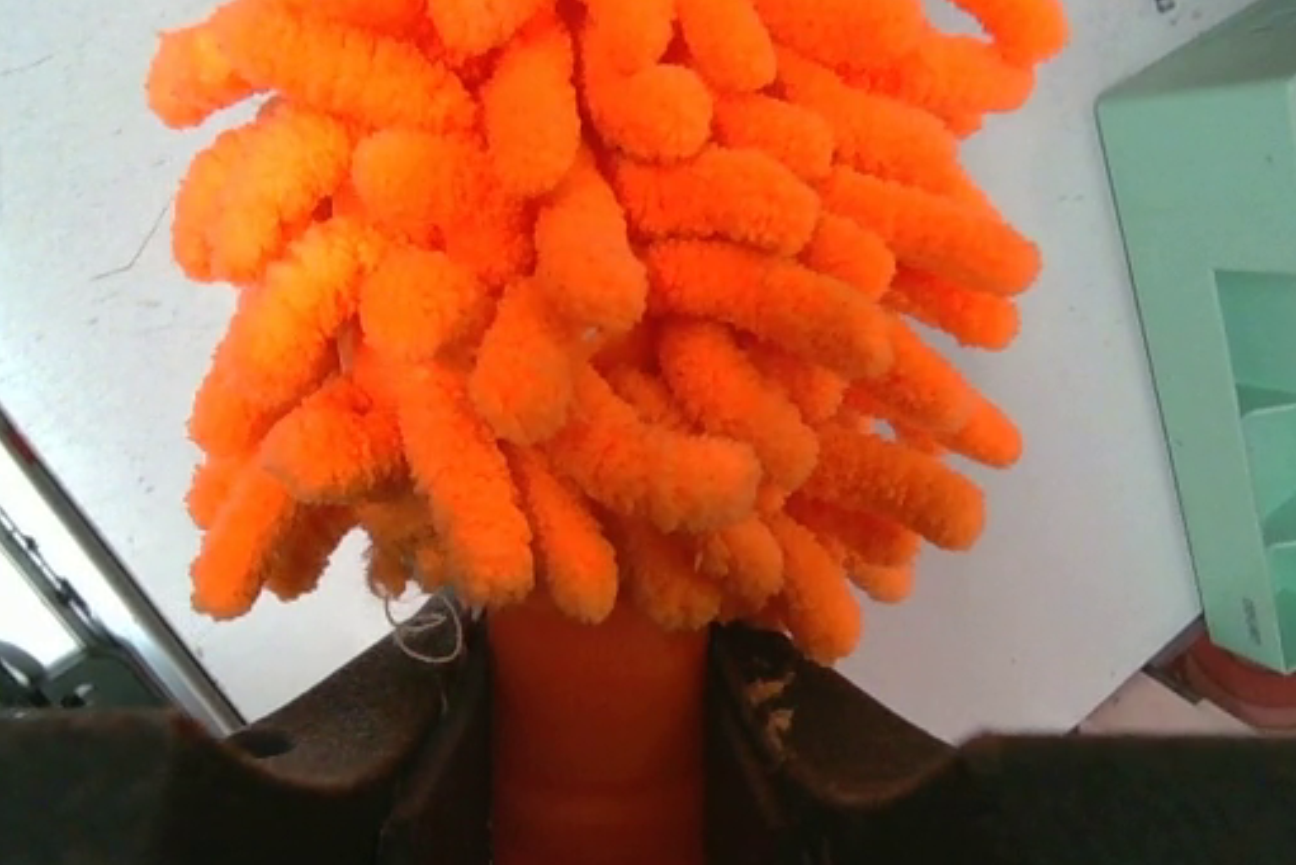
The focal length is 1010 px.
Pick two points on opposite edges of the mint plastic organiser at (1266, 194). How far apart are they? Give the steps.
Physical size ~ 34.2 cm
Edge pixels: (1263, 3), (1263, 663)
Apparent size = 663 - 3 = 660 px
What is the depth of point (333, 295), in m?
0.089
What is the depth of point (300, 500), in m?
0.093
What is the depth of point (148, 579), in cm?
32.8
